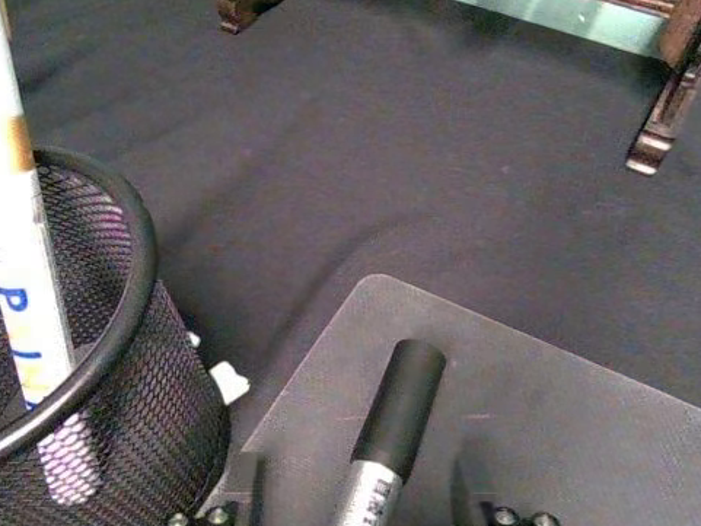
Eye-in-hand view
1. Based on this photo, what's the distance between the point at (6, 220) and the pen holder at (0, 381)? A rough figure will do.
85mm
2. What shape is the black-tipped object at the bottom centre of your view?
It is a long, narrow cylinder.
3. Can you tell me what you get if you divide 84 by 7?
84 divided by 7 is 12.
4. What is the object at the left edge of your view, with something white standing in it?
It is a black wire mesh cup, like a pen holder.
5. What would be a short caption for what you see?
Mesh cup and black-tipped cylinder on dark cloth
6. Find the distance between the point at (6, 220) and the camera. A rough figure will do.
133mm
